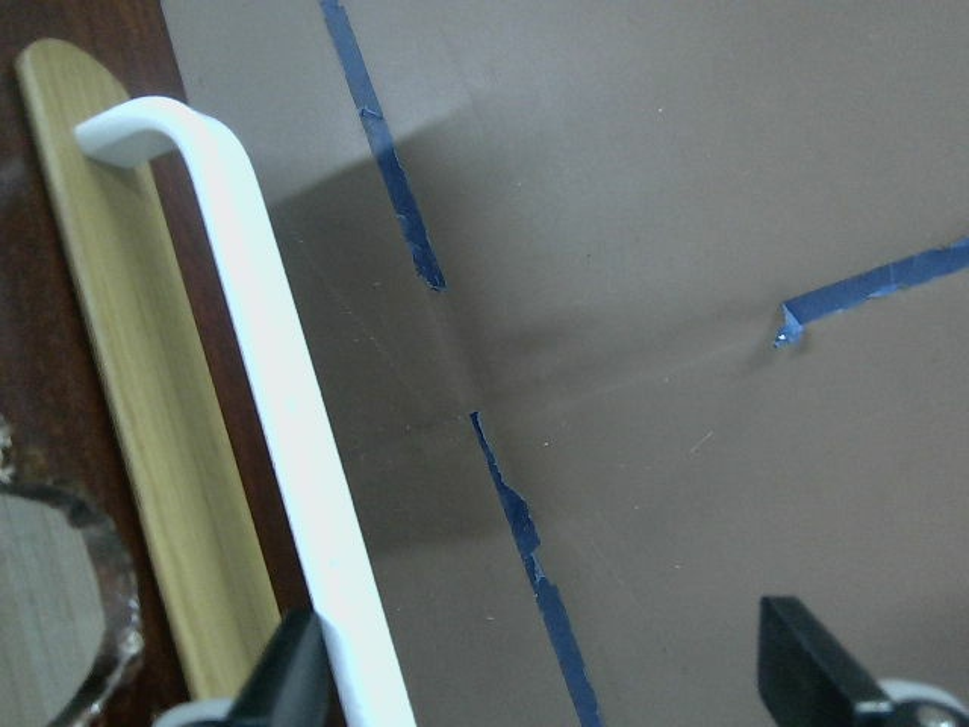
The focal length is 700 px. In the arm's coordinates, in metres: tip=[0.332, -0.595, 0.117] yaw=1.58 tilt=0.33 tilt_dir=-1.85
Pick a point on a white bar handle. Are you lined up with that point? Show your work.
White bar handle: at (140, 129)
Spot straight below the gripper: (615, 513)
Gap right in the image ≈ -0.085 m
Gap up in the image ≈ 0.114 m
Image right, in the arm's axes = (cos(yaw), sin(yaw)) = (cos(1.58), sin(1.58)) = (-0.009, 1.000)
Image up, in the arm's axes = (-sin(yaw), cos(yaw)) = (-1.000, -0.009)
Move = gap right × image right + gap up × image up = -0.085 × (-0.009, 1.000) + 0.114 × (-1.000, -0.009) = (-0.113, -0.086) m
Goal = tip + move = (0.332, -0.595) + (-0.113, -0.086) = (0.219, -0.681) m
Length of the move = √((-0.113)² + (-0.086)²) = 0.142 m
Lined up (within 0.02 m)? 0.142 ≥ 0.02, so no
